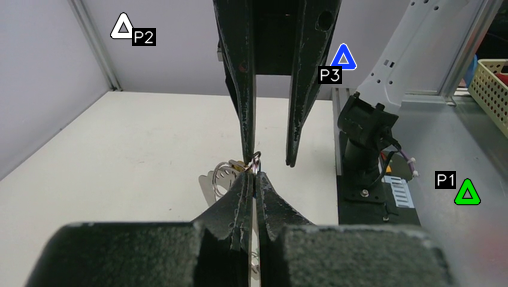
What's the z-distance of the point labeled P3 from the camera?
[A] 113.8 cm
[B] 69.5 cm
B
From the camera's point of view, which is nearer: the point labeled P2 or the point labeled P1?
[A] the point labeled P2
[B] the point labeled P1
B
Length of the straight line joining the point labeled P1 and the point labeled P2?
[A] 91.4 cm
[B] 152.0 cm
A
